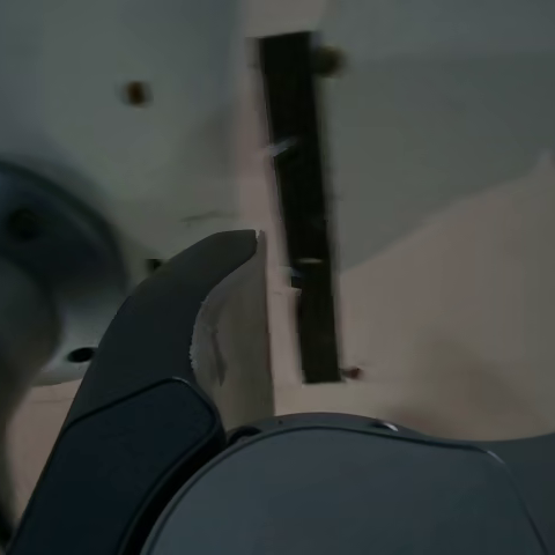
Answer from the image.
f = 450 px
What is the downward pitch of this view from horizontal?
Around 58°.

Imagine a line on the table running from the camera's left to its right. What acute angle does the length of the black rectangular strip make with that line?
Around 82°.

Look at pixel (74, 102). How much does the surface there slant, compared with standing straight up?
Around 90°.

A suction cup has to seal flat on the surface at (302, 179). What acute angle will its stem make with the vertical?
Around 1°.

